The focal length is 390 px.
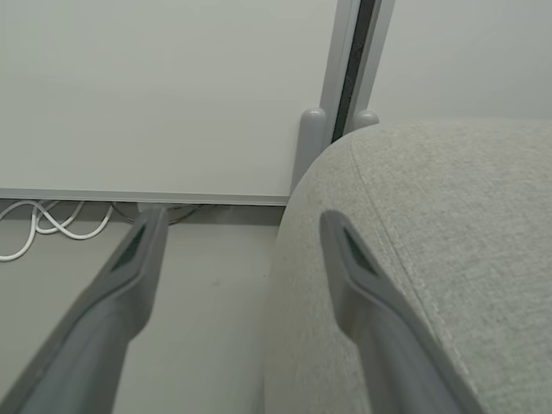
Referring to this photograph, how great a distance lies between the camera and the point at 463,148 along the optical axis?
0.25 m

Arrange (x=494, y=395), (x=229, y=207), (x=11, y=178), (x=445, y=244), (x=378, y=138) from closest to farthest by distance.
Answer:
(x=494, y=395) → (x=445, y=244) → (x=378, y=138) → (x=11, y=178) → (x=229, y=207)

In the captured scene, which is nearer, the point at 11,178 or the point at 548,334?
the point at 548,334

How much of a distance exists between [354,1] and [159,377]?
0.54 meters

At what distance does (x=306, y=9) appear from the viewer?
1.667 ft

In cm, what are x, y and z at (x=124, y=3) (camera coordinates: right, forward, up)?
(-19.5, 47.7, 26.1)

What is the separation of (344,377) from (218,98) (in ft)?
1.55

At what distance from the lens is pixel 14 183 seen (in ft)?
1.99

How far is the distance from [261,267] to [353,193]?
428mm

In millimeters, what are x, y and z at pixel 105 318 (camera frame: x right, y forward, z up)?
(-32, 70, -21)

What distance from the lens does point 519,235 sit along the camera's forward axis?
0.577 feet

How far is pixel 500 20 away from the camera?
0.54 meters

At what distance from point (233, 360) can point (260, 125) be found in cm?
34.0

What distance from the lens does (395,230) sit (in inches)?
7.87

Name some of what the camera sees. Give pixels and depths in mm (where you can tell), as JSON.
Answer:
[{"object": "white cord", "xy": [43, 227]}, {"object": "grey seat", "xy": [536, 274], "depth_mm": 156}]

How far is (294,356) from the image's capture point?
23.1cm

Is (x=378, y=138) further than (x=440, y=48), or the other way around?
(x=440, y=48)

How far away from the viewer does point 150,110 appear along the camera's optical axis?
0.56 meters
